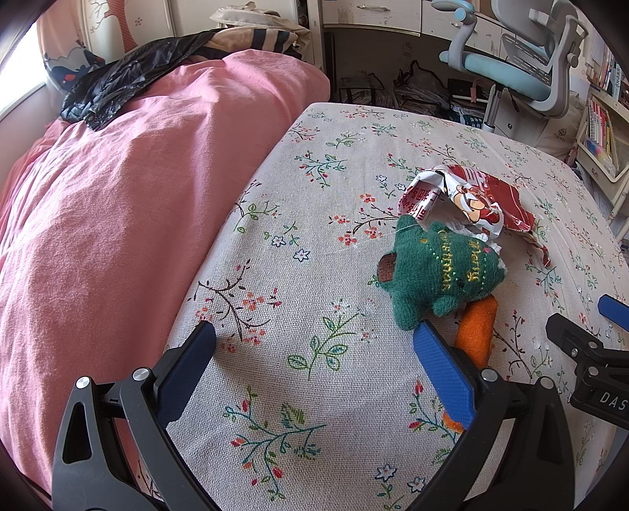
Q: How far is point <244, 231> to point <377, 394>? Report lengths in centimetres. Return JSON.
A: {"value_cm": 12.1}
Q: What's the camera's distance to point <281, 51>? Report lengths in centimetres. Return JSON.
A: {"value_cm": 44.8}
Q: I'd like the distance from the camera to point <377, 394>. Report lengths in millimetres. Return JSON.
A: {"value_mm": 94}
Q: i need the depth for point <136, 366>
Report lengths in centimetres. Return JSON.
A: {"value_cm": 9.7}
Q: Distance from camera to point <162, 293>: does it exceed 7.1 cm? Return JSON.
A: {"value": true}
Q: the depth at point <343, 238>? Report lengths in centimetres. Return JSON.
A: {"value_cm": 14.8}
